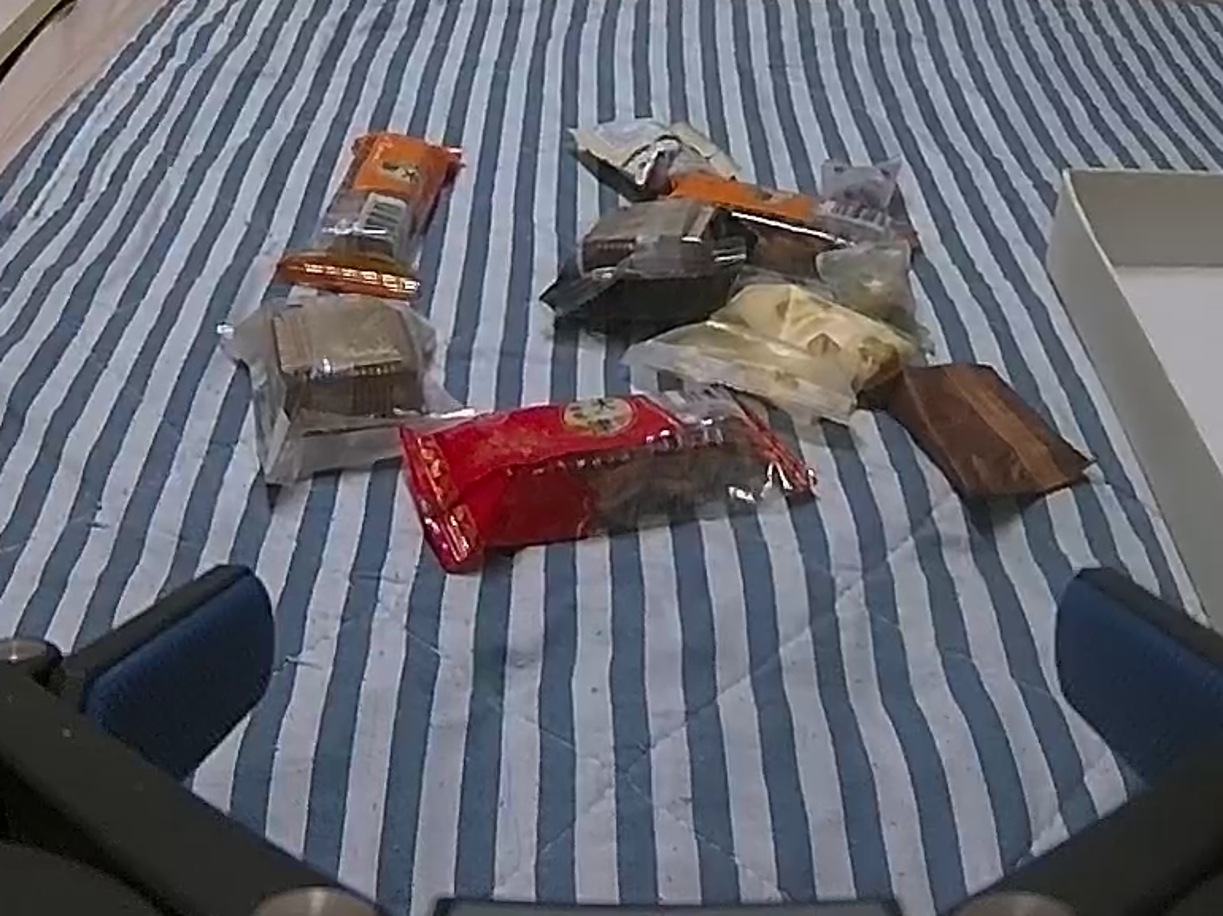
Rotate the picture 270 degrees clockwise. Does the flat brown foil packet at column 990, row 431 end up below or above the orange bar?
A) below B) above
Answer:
B
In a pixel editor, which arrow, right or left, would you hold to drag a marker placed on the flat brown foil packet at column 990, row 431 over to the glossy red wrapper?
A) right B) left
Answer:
B
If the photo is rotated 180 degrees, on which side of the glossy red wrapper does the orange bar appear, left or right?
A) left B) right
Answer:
B
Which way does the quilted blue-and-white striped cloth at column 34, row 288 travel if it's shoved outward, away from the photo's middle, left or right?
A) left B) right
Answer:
A
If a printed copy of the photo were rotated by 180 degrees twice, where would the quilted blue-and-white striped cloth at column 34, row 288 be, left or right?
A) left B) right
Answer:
A
